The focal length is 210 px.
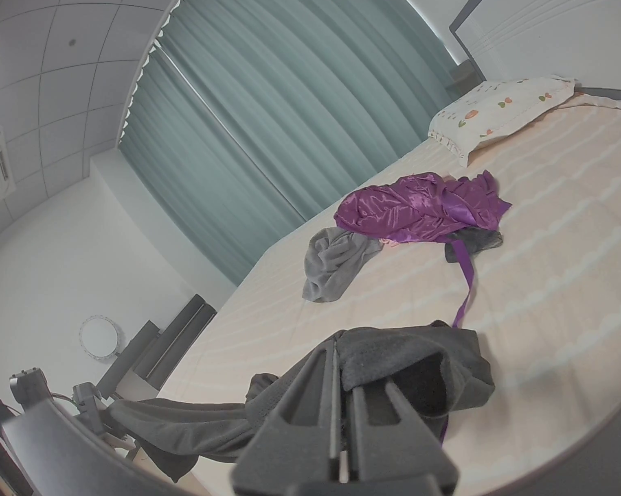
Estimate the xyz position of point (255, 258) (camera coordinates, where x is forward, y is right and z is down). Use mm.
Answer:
(2479, -644, 124)

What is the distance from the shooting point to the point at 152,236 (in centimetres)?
235.5

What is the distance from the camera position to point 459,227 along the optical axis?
317mm

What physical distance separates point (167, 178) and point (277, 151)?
157.9 centimetres

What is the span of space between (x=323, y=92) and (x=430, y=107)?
29.98 inches

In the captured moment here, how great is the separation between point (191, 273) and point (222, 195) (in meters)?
1.17

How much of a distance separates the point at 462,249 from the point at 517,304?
0.416ft

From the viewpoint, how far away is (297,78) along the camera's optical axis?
1261 mm

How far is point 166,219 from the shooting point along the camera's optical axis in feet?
8.39

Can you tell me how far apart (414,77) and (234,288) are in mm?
3064

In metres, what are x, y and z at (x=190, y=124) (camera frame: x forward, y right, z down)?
(1.742, -1.206, -1.180)

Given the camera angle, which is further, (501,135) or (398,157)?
(398,157)

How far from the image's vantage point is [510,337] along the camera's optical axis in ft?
0.49

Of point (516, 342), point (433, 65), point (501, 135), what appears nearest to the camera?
point (516, 342)

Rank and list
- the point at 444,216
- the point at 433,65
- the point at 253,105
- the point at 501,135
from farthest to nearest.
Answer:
the point at 253,105, the point at 433,65, the point at 501,135, the point at 444,216

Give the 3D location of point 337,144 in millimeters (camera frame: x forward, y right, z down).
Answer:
(1466, 190, -776)

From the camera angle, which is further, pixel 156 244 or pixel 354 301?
pixel 156 244

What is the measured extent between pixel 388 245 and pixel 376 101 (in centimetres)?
125.1

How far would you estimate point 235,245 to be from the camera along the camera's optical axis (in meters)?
2.48

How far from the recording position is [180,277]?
2462 mm

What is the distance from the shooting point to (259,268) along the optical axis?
1.46 meters

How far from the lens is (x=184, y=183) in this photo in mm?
2198
